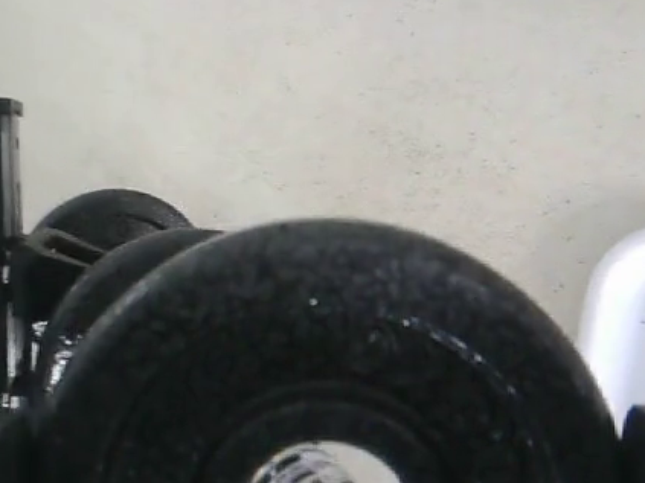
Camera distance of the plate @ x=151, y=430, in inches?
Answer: 3.7
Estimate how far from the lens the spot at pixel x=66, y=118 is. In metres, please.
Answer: 0.511
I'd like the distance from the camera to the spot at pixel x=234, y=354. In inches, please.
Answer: 3.7
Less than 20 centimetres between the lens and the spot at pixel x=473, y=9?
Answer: No
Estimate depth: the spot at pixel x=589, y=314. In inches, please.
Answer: 11.3
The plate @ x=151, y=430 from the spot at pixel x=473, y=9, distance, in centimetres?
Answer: 30.1
